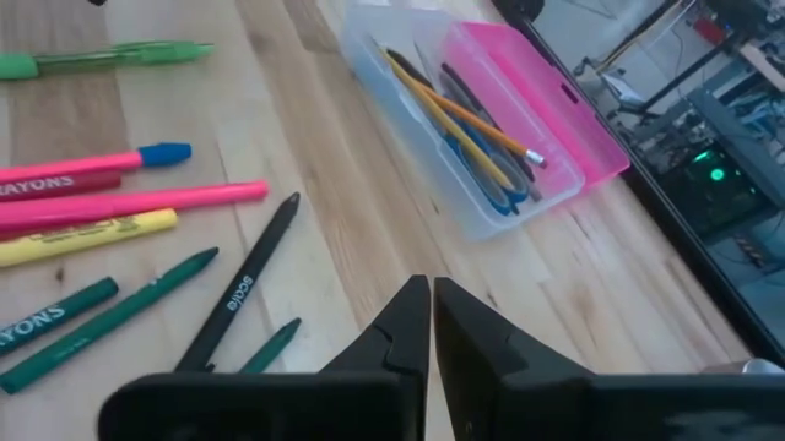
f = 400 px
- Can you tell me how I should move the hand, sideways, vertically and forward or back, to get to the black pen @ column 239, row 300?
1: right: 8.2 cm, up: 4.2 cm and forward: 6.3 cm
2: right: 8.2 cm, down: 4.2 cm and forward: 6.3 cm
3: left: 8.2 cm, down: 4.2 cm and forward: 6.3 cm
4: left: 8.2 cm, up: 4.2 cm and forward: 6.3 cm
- 3
